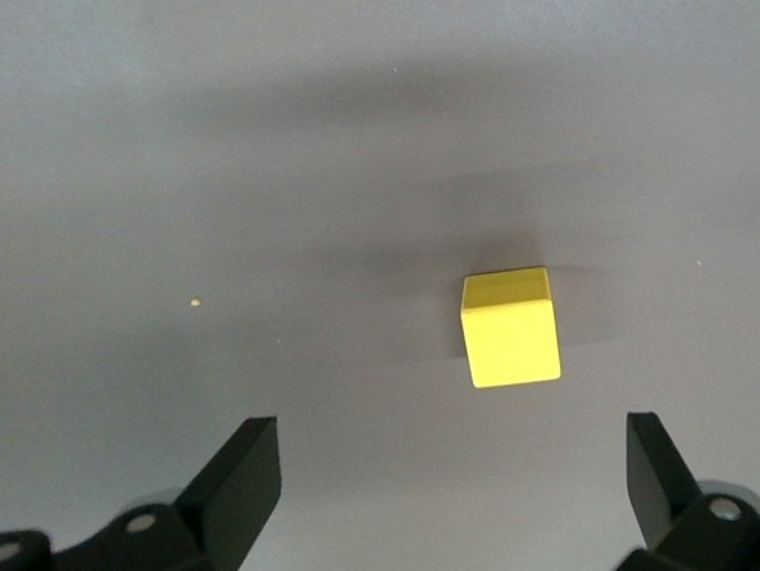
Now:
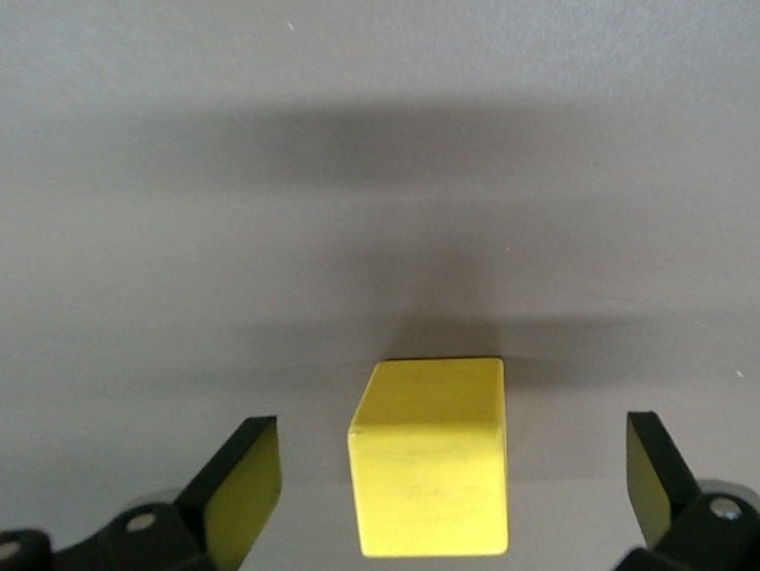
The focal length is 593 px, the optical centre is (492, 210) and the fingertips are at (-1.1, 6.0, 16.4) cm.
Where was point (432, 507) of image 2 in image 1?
[513, 354]
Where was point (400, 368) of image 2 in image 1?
[481, 278]
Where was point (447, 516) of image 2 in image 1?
[522, 358]
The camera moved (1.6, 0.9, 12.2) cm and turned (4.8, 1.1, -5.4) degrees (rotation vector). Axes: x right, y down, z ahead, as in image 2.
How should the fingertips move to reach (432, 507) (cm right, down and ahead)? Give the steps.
Same point in image 1: (513, 354)
Lens distortion: small
Corrected for the turn = (513, 354) rotated by (-4.8, -1.1, 5.4) degrees = (486, 409)
Disparity in y = 409 - 507 = -98 px
Pixels from centre = 409 - 210 = 199 px
Depth = (focal length × move down - pixels from centre × move ahead) / disparity = (593 × 0.9 - 199 × 12.2) / (-98) = (533.7 - 2427.8) / (-98) = -1894.1 / (-98) = 19.3 cm
Right of the camera = (x - centre x) × depth / focal length = (432 - 492) × 19.3 / 593 = -2.0 cm
Down from the camera = (y - centre y) × depth / focal length = (507 - 210) × 19.3 / 593 = 9.7 cm
From the fingertips = (right, down, depth) - fingertips = (-2.0, 9.7, 19.3) - (-1.1, 6.0, 16.4) = (-0.9, 3.7, 2.9) cm
Between the fingers? no
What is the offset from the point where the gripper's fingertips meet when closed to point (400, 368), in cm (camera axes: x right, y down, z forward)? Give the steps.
Same point in image 1: (481, 278)
Lens distortion: small
Corrected for the turn = (481, 278) rotated by (-4.8, -1.1, 5.4) degrees = (461, 327)
Disparity in x = 461 - 400 = 61 px
Pixels from centre = 461 - 492 = -31 px
Depth = (focal length × move right - pixels from centre × move ahead) / disparity = (593 × 1.6 - (-31) × 12.2) / 61 = (948.8 - (-378.2)) / 61 = 1327 / 61 = 21.8 cm
Right of the camera = (x - centre x) × depth / focal length = (400 - 492) × 21.8 / 593 = -3.4 cm
Down from the camera = (y - centre y) × depth / focal length = (368 - 210) × 21.8 / 593 = 5.8 cm
From the fingertips = (right, down, depth) - fingertips = (-3.4, 5.8, 21.8) - (-1.1, 6.0, 16.4) = (-2.3, -0.2, 5.4) cm
Between the fingers? no
